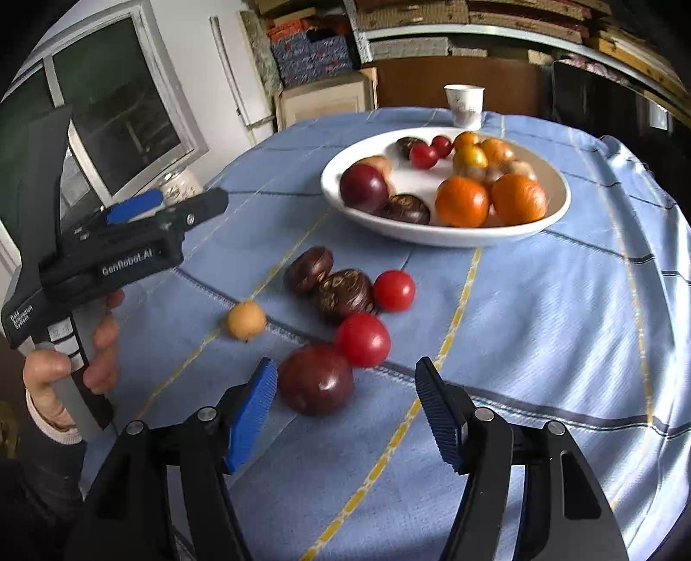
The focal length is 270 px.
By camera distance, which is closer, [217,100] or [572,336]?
[572,336]

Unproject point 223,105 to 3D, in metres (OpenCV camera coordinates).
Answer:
(-0.693, -1.049, 1.084)

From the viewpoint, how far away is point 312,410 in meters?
0.121

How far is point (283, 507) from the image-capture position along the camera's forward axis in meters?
0.103

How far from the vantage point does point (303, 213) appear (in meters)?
0.287

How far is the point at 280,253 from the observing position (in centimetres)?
24.9

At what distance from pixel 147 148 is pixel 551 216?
155.4 centimetres

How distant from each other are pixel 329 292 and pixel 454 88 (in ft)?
1.575

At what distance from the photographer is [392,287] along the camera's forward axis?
16.3 cm

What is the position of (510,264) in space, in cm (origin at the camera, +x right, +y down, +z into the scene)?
(12.6, -2.3, 17.8)

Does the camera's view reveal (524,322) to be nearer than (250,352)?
Yes

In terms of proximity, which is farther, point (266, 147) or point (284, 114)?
point (284, 114)

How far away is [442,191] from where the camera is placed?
0.603 ft

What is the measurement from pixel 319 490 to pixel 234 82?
1.733m

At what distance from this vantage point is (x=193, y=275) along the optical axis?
10.51 inches

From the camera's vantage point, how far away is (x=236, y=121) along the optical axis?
1197mm

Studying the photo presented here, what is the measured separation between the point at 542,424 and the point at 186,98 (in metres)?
1.636
